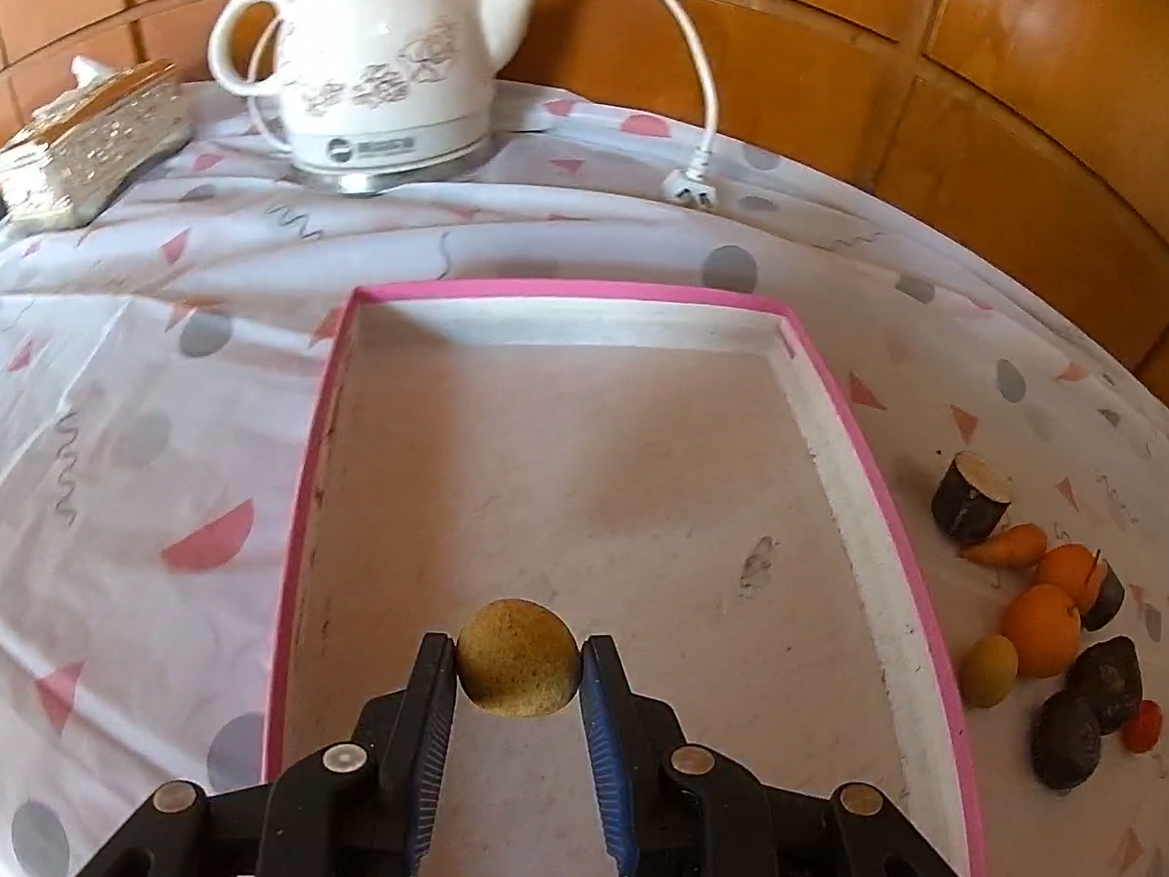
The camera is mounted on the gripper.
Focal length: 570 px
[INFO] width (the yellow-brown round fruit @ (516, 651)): 2.4 cm
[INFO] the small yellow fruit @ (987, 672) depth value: 14.7 cm
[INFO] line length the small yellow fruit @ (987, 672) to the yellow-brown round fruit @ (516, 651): 18.2 cm
